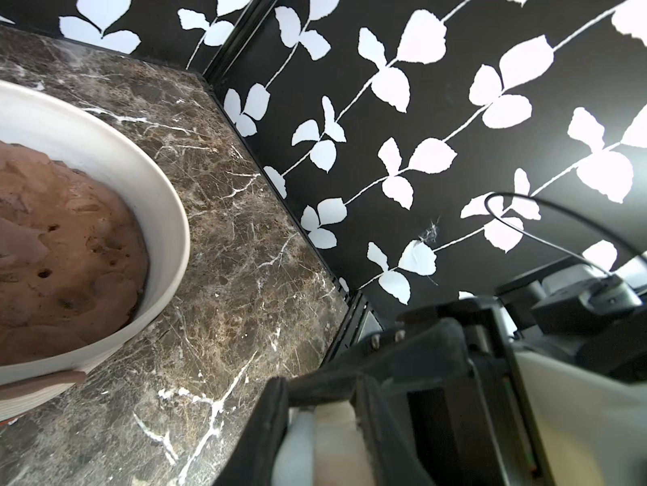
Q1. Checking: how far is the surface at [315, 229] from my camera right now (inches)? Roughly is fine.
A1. 33 inches

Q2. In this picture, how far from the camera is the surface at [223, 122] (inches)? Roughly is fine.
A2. 27 inches

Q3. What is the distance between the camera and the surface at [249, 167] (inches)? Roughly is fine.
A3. 27 inches

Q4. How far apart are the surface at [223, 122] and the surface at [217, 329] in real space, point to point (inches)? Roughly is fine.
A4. 20 inches

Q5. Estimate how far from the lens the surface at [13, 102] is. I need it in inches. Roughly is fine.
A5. 8 inches

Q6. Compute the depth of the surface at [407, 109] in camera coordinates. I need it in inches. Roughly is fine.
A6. 25 inches

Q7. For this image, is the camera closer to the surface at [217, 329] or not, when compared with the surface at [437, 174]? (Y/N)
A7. Y

